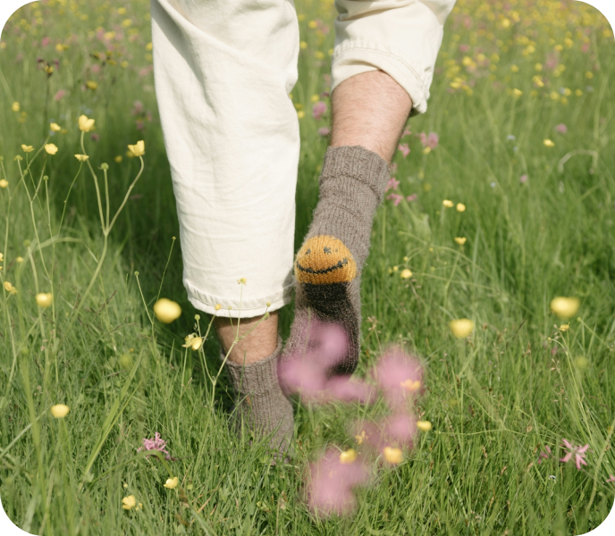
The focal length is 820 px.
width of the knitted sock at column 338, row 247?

7.7 centimetres

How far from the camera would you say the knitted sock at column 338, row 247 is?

92.0 centimetres

